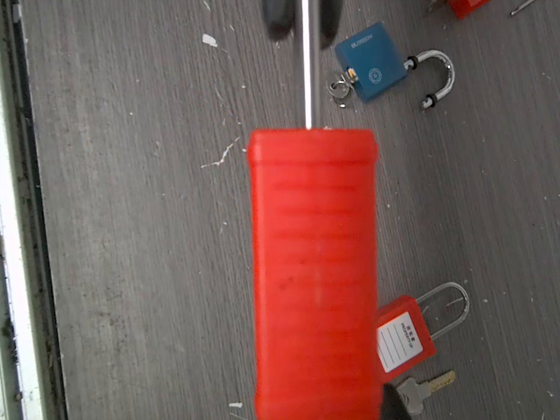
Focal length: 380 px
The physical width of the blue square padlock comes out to 43 mm.
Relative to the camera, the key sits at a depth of 276 mm.
